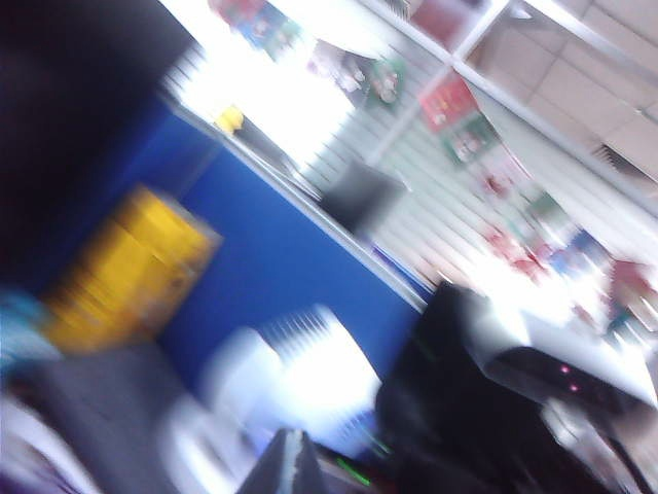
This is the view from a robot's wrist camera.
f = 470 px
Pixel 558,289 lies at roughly 1.89m from the camera.
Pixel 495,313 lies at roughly 0.19m from the camera.
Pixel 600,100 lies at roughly 2.62m from the camera.
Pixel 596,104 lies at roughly 2.66m from the camera.
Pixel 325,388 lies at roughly 0.61m from the camera.
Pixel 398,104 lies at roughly 2.13m from the camera.
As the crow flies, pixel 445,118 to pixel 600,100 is 1.16m.
